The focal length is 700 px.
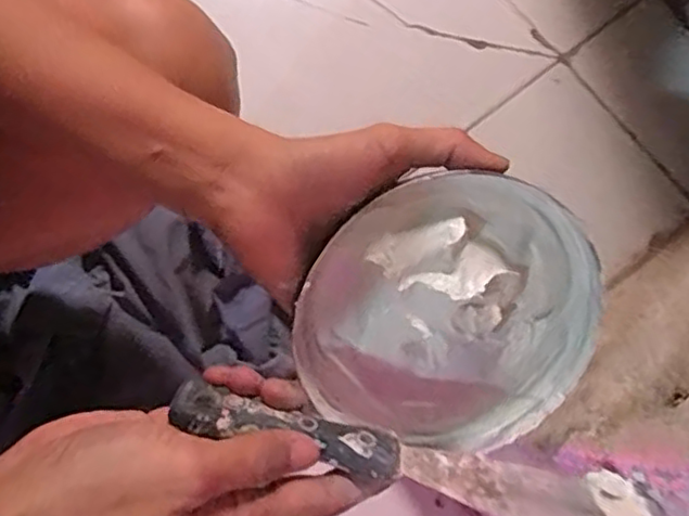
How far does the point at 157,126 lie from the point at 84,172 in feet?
0.183

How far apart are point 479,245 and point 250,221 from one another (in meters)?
0.110

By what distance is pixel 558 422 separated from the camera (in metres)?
0.423

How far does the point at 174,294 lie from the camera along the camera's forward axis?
59.3 cm

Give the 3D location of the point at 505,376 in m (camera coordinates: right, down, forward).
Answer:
(0.079, 0.059, 0.373)

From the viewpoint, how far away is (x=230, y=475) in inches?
10.28

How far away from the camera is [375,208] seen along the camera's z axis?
0.314 metres

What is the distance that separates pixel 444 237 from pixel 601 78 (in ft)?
1.399

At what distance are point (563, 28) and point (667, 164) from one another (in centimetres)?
15.3

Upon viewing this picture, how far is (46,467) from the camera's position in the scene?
0.794 feet

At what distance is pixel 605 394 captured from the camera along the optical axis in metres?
0.410

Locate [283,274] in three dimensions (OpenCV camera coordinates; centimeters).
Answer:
(-2.8, 0.7, 31.3)

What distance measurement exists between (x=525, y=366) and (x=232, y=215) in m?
0.171

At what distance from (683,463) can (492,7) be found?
485 millimetres

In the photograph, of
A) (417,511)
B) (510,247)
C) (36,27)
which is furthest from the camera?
(417,511)

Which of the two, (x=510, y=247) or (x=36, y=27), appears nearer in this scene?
(x=36, y=27)

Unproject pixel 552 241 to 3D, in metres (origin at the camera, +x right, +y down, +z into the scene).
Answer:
(0.097, -0.009, 0.349)

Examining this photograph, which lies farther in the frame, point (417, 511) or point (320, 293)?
point (417, 511)

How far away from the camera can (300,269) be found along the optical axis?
12.38 inches

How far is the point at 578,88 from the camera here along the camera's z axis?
0.667 m

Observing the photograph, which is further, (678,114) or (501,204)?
(678,114)

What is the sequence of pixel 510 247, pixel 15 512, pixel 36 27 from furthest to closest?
pixel 510 247 > pixel 36 27 > pixel 15 512

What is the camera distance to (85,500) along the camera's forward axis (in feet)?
0.784
